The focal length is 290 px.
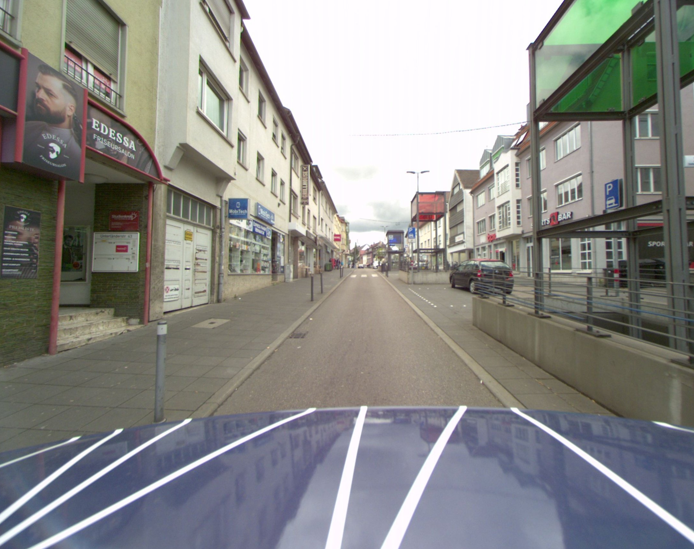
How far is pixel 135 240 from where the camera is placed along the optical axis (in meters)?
6.29

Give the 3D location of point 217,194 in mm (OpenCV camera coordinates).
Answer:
(-3948, -2468, 9212)

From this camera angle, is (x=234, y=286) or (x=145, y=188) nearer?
(x=145, y=188)

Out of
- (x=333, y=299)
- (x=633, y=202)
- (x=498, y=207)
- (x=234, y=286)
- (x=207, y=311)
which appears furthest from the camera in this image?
(x=498, y=207)

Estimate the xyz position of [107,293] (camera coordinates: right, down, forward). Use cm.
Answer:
(-483, 36, 630)

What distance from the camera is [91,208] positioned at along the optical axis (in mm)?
6553

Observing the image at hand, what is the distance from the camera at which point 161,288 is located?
7.23 metres

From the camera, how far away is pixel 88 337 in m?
5.55

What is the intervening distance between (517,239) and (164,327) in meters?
25.2

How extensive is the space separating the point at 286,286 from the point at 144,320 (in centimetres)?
977

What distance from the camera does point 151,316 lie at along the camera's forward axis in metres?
6.74

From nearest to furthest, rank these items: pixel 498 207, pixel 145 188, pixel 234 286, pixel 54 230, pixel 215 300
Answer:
pixel 54 230 < pixel 145 188 < pixel 215 300 < pixel 234 286 < pixel 498 207

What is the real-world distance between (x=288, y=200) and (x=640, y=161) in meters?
19.6

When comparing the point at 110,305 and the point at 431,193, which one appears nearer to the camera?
the point at 110,305

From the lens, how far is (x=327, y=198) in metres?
36.4

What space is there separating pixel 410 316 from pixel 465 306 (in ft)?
7.84

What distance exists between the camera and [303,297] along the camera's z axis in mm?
12692

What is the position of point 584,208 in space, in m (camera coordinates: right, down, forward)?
(13.48, -3.70, 15.56)

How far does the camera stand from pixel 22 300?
435 centimetres

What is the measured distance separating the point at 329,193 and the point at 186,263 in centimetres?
2794

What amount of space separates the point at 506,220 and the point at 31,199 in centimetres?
2648

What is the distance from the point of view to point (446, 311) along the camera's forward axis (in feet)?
27.8

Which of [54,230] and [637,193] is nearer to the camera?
[54,230]
